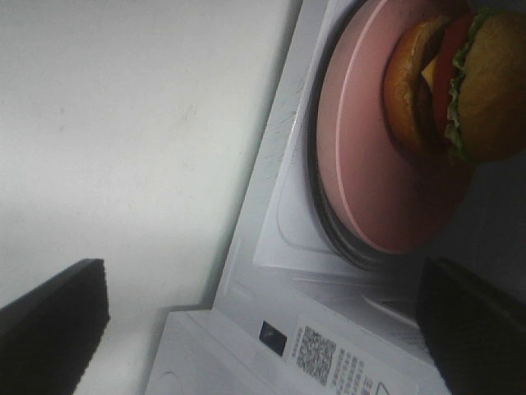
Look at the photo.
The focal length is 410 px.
how far to the burger at pixel x=460, y=82 from gripper tips in each direction
A. left by 0.131 meters, then up by 0.037 meters, then forward by 0.169 meters B. left by 0.131 meters, then down by 0.037 meters, then forward by 0.169 meters C. right by 0.131 meters, then up by 0.037 meters, then forward by 0.169 meters D. right by 0.131 meters, then down by 0.037 meters, then forward by 0.169 meters

C. right by 0.131 meters, then up by 0.037 meters, then forward by 0.169 meters

How far does the camera sit from the plate at pixel x=378, y=164?
A. 0.329 meters B. 0.574 meters

A. 0.329 meters

In which direction and by how much should the end effector translate sideways to align with the plate at pixel x=378, y=164?
A. left by 0.097 meters B. right by 0.097 meters

B. right by 0.097 meters

